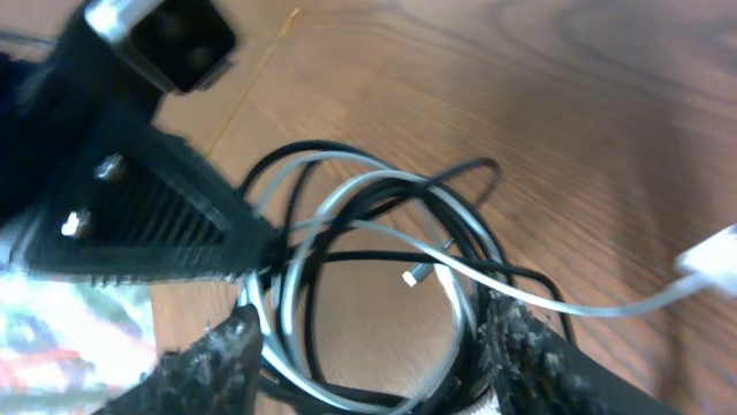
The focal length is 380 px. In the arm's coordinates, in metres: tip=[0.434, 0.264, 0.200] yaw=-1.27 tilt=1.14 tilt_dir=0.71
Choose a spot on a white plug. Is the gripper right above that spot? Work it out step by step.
White plug: pixel (707, 263)
Spot straight below the gripper: (584, 398)
Offset right in the picture ≈ 0.083 m
Offset up in the picture ≈ 0.064 m
Picture right, in the arm's axes = (cos(yaw), sin(yaw)) = (cos(-1.27), sin(-1.27)) = (0.296, -0.955)
Picture up, in the arm's axes = (-sin(yaw), cos(yaw)) = (0.955, 0.296)
Move = offset right * picture right + offset up * picture up = 0.083 * (0.296, -0.955) + 0.064 * (0.955, 0.296) = (0.086, -0.060) m
New position = tip + move = (0.434, 0.264) + (0.086, -0.060) = (0.520, 0.204) m
Distance to move = sqrt(0.086^2 + (-0.060)^2) = 0.105 m
Lined up (within 0.02 m)? 0.105 >= 0.02, so no
